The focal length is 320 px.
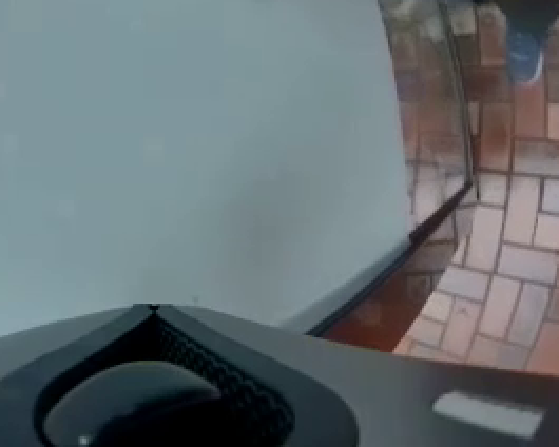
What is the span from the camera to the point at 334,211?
187mm

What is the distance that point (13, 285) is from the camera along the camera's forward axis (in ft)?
0.208

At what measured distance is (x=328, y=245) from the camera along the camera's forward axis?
18.3cm

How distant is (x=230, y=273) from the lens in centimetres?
12.5

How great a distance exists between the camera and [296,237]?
0.519 feet

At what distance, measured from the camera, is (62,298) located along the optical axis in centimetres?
7.5

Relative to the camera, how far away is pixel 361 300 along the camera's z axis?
220 mm

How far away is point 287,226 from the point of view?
0.153 m

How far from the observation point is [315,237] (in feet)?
0.564
